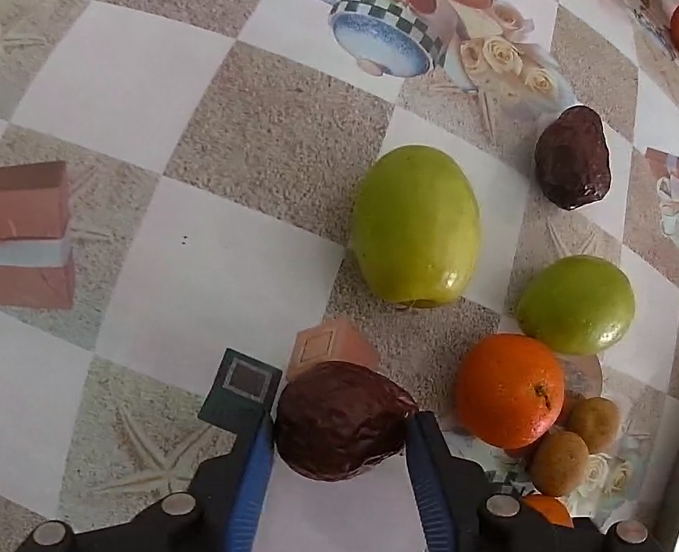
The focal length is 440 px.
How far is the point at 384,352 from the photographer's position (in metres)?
0.143

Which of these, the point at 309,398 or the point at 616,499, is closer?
the point at 309,398

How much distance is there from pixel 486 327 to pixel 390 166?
0.237 ft

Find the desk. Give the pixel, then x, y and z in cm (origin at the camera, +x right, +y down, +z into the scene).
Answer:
[156,260], at (-5.6, -0.5, 12.7)

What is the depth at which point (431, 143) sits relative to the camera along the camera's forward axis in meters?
0.159

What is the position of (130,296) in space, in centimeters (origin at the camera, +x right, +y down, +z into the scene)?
(-6.3, 0.6, 12.3)

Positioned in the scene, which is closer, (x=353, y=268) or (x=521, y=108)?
(x=353, y=268)

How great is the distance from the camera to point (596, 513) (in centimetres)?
16.4

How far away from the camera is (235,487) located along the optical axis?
81 mm

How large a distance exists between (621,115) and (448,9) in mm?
110

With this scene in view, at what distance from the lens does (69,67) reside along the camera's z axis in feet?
0.407

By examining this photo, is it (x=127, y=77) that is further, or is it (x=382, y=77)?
(x=382, y=77)

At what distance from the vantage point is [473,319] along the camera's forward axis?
15.4 centimetres

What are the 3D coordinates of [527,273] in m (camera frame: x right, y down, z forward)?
(0.075, -0.002, 0.164)

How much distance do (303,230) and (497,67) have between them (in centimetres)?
11.8

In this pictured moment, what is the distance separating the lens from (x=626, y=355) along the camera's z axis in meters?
0.178

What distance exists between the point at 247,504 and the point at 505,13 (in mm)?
226

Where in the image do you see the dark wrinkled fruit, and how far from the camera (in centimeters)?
(339,430), 11.1 centimeters

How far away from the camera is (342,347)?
5.48 inches
